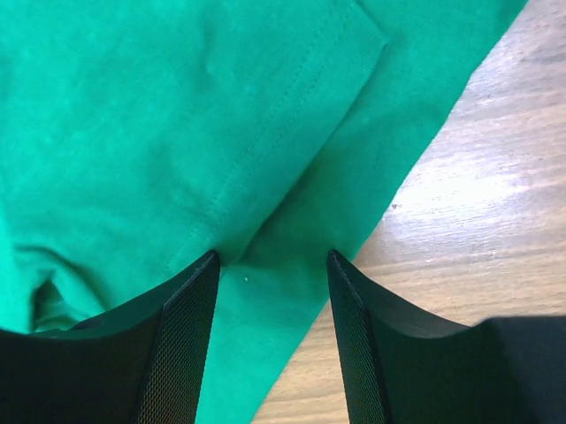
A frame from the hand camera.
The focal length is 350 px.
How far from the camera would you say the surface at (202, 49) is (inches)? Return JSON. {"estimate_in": 4.9}
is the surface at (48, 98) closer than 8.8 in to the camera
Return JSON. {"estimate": true}
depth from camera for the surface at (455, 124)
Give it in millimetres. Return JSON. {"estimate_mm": 126}
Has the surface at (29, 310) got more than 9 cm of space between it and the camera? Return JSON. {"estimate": true}
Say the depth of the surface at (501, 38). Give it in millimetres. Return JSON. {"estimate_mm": 114}
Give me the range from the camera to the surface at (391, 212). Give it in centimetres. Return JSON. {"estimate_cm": 14.2}
